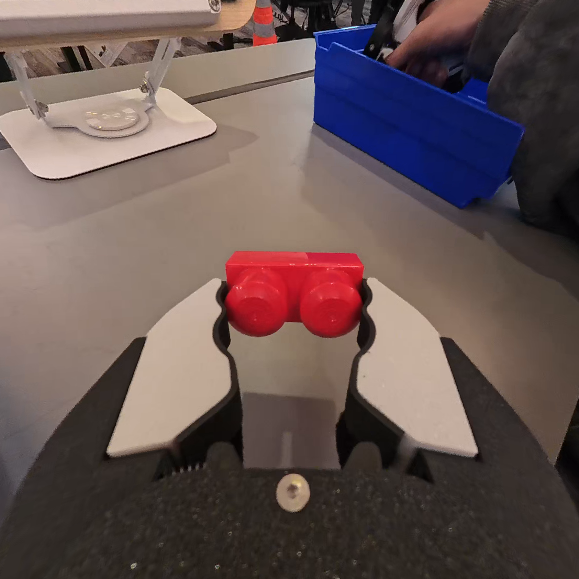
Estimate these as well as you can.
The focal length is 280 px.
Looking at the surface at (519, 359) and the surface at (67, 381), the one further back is the surface at (519, 359).
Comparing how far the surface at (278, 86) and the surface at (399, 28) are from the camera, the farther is the surface at (278, 86).
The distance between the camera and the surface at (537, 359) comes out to 8.9 in.
